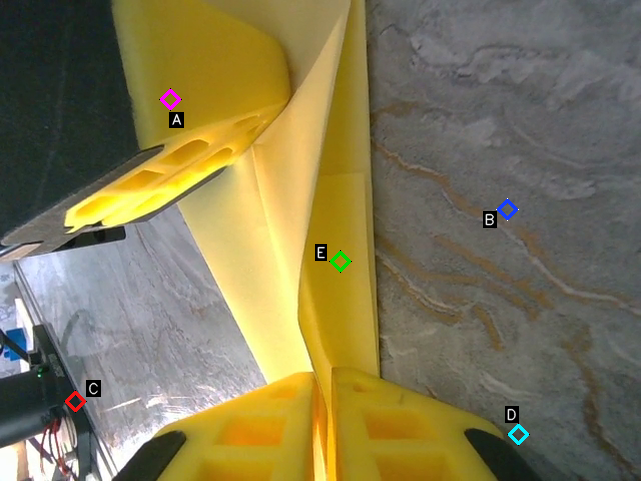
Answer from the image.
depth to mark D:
3 inches
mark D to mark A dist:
3 inches
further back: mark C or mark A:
Mark C
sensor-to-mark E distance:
4 inches
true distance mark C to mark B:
16 inches
